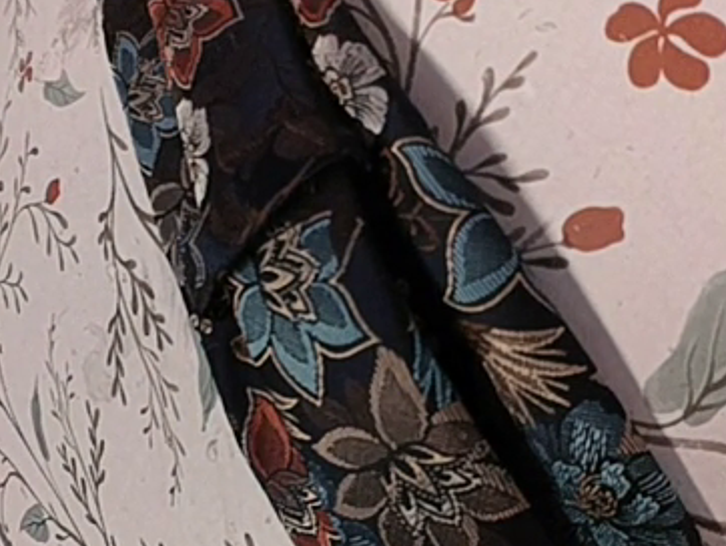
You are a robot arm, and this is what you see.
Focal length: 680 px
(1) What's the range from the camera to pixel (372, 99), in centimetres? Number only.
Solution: 10.4
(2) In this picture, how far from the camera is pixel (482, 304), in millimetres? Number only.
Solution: 94
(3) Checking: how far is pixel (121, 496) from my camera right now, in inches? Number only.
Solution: 7.0
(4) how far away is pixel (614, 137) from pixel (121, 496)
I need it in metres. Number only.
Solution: 0.159
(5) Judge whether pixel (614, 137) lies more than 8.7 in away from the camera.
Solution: No.
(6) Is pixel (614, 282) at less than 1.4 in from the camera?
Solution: No.
